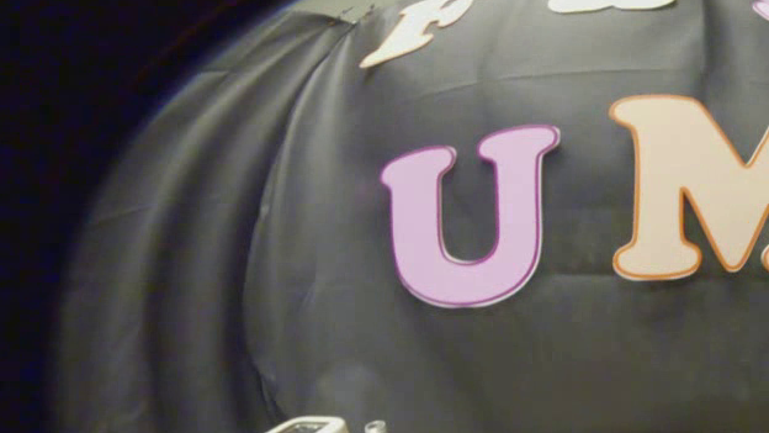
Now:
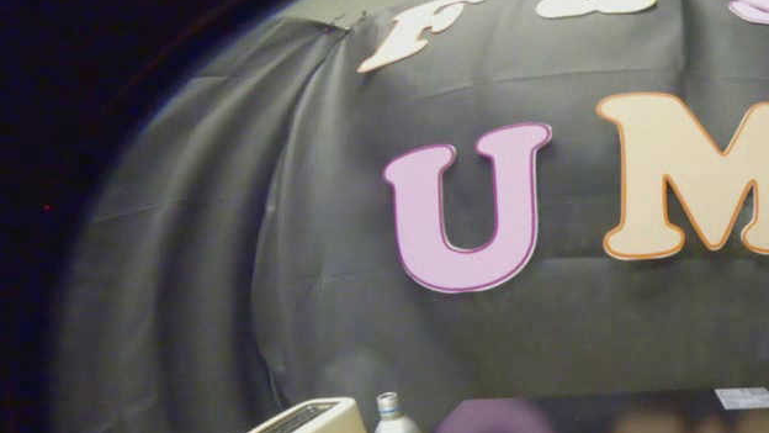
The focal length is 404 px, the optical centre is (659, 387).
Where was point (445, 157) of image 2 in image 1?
[445, 160]
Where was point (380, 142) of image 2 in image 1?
[378, 142]
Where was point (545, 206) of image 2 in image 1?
[551, 217]
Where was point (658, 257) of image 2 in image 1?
[672, 277]
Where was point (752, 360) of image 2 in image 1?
[766, 390]
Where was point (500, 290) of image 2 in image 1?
[501, 307]
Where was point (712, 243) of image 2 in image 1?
[731, 264]
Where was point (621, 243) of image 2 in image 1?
[633, 261]
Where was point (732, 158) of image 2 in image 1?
[755, 170]
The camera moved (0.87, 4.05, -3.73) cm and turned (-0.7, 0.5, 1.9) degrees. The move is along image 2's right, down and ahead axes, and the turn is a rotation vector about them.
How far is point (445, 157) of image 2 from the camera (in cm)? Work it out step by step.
In image 1: (445, 160)
Lens distortion: too large to triangulate
Depth by eye ≈ 47.8 cm
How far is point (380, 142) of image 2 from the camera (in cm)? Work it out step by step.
In image 1: (378, 142)
Lens distortion: too large to triangulate
Depth by eye ≈ 45.0 cm
